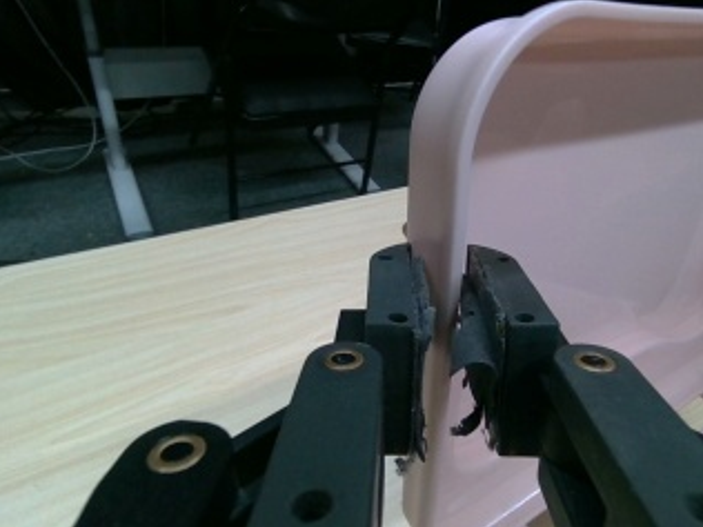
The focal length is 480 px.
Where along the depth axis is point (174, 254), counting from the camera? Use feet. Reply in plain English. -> That's 1.4 ft.
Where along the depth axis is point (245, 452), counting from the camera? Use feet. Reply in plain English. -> That's 0.2 ft.
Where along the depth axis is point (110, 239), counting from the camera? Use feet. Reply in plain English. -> That's 4.6 ft.
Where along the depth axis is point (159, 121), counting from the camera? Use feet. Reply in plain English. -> That's 6.2 ft.
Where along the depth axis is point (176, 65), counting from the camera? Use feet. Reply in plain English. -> That's 4.9 ft.
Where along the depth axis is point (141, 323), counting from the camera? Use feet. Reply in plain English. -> That's 1.2 ft.
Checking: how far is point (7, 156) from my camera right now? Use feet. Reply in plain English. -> 5.4 ft or so.
